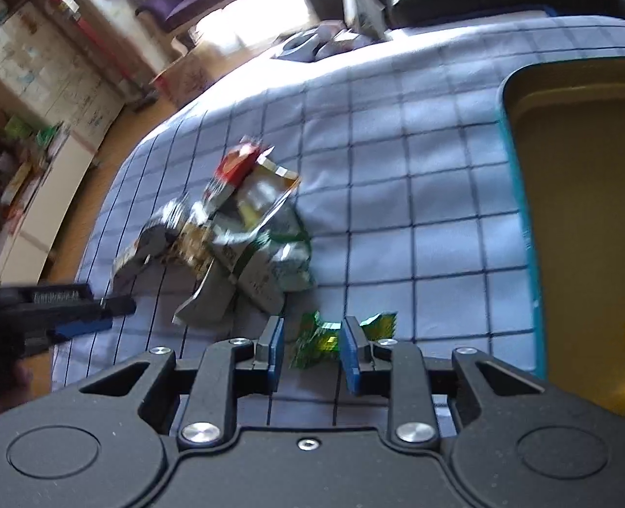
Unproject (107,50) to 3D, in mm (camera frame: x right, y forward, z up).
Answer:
(-1371, 1870, 1338)

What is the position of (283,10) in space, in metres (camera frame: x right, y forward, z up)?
(-0.200, 2.110, 1.676)

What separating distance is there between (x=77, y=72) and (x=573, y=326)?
2879 millimetres

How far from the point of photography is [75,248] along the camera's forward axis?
1692 mm

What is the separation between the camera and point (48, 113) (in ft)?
5.875

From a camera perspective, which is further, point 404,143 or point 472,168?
point 404,143

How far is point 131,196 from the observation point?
0.365 meters

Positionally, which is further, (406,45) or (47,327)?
(406,45)

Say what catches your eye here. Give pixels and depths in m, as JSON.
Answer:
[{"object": "green candy wrapper", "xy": [321, 337], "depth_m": 0.195}]

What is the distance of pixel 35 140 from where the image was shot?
1.686m

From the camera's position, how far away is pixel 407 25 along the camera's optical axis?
841 millimetres

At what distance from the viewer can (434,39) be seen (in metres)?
0.261

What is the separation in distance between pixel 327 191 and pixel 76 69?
8.898 feet

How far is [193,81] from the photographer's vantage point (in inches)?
28.71

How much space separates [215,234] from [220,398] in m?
0.197

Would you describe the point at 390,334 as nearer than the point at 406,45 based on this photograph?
Yes

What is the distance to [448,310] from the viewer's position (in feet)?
0.592

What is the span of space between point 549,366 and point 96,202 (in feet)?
7.154
